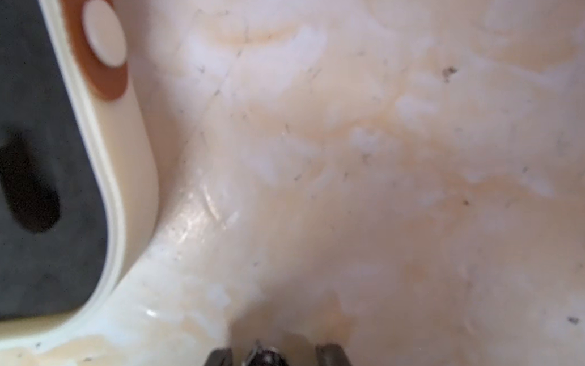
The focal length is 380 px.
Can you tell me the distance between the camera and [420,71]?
0.275ft

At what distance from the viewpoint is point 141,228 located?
0.083 meters

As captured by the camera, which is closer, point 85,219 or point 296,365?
point 85,219

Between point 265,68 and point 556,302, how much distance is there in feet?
0.286

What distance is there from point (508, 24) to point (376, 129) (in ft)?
0.109

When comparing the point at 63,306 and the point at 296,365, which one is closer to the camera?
the point at 63,306

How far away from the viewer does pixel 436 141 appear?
88mm

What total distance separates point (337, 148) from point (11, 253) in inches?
2.94

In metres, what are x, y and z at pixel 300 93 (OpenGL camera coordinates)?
(0.002, 0.019, -0.085)

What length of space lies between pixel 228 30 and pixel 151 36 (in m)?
0.017

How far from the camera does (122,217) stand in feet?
0.245

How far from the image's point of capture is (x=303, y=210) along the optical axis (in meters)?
0.092

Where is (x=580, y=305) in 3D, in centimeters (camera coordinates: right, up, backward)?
(6.9, -2.7, -9.8)

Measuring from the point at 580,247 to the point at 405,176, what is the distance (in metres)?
0.044

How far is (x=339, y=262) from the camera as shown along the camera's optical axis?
96 mm

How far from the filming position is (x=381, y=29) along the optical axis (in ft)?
0.267

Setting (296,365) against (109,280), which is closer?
(109,280)

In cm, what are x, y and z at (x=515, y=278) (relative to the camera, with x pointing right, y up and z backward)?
(5.3, -2.1, -9.6)

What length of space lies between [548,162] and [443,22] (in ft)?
0.124

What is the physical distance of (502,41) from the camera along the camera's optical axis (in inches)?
3.24

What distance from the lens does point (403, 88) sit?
85mm
